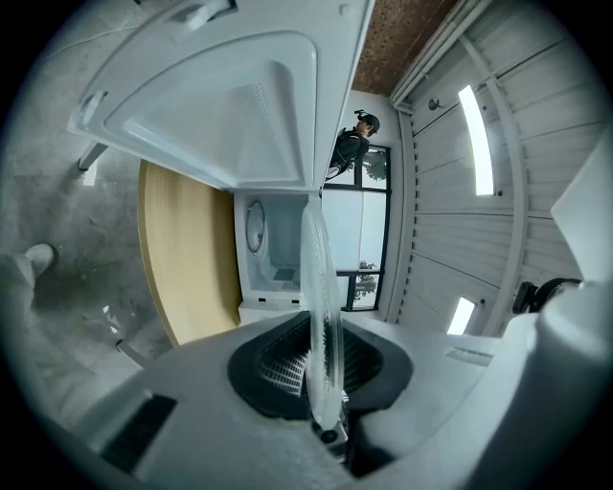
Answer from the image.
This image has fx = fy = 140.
How far away from the viewer does the surface at <180, 258> sit in millimeters? Just the number.
216
Which of the surface at <358, 341> and the surface at <390, 150> is the camera farther from?
surface at <390, 150>
Guess how far the surface at <174, 224> is from the lens. [millimeters] Just the number.
200
Estimate the distance between the camera and the surface at <346, 216>. [millimeters] Just the number.
2449
Estimate the distance that separates the surface at <346, 216> and the surface at <387, 232>. [millimeters] Just the number.
858
Camera-to-surface at <219, 185> range in millimeters? Just the number.
277
Please give distance of the surface at <390, 150> from the surface at <174, 224>. [millimeters] Just the number.
3256
Checking: how far is the surface at <387, 232> from my camera right now in millimeters? Just the number.
2505
